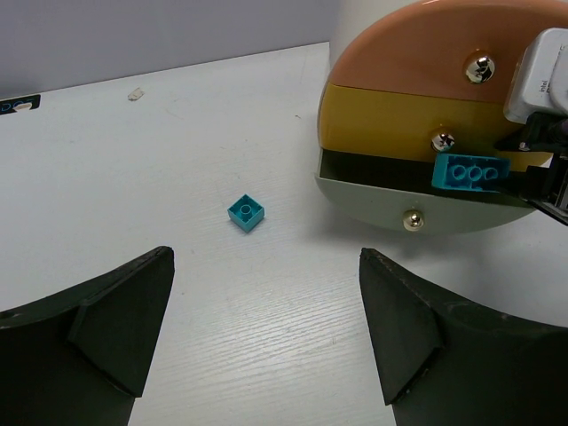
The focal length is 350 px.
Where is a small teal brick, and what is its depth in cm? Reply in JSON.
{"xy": [247, 213], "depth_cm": 41.6}
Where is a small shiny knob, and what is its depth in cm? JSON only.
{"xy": [480, 66], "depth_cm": 25.3}
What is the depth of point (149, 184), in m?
0.468
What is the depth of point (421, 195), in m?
0.342
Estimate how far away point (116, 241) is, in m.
0.424
